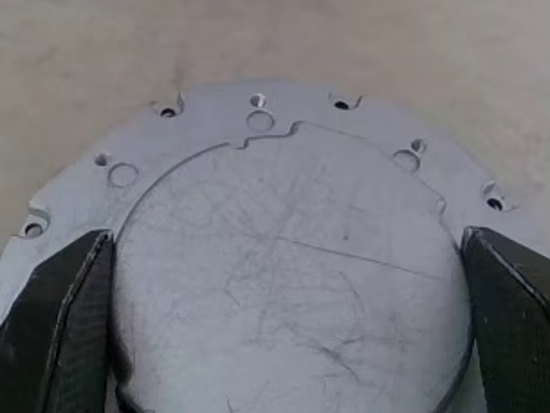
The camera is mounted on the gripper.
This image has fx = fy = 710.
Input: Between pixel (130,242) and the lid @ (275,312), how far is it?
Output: 2.4 cm
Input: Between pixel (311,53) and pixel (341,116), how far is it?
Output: 7.1 cm
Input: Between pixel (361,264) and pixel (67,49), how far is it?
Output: 11.8 cm
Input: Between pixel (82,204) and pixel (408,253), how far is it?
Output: 5.1 cm
